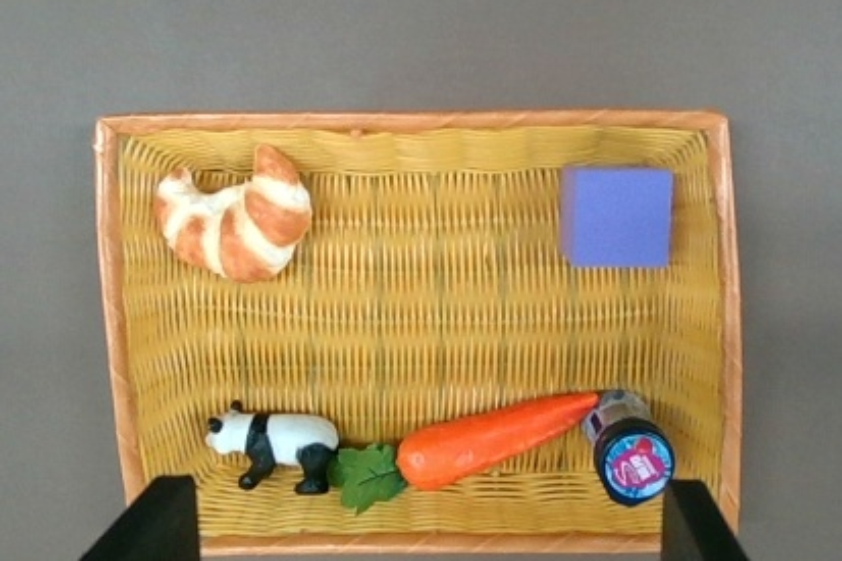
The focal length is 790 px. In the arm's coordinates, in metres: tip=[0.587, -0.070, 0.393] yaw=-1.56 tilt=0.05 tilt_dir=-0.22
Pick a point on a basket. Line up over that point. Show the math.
Basket: pixel (429, 300)
Where the gripper would land: (460, 293)
Gap right in the picture ≈ -0.021 m
Gap up in the picture ≈ -0.005 m
Picture right, in the arm's axes = (cos(yaw), sin(yaw)) = (cos(-1.56), sin(-1.56)) = (0.011, -1.000)
Picture up, in the arm's axes = (-sin(yaw), cos(yaw)) = (1.000, 0.011)
Move = gap right × picture right + gap up × picture up = -0.021 × (0.011, -1.000) + (-0.005) × (1.000, 0.011) = (-0.005, 0.021) m
Goal = tip + move = (0.587, -0.070) + (-0.005, 0.021) = (0.582, -0.049) m
Length of the move = √((-0.005)² + 0.021²) = 0.022 m
Lined up to begin with (within 0.02 m)? 0.022 ≥ 0.02, so no
